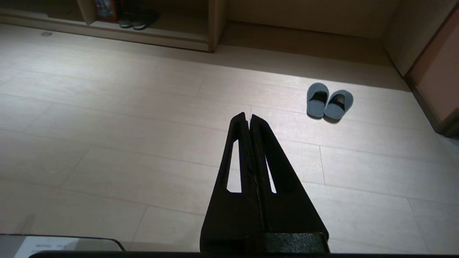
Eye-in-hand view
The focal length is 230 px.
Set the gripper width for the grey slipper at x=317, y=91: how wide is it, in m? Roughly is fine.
My estimate is 0.10m.
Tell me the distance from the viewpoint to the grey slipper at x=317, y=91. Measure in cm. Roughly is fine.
About 115cm.
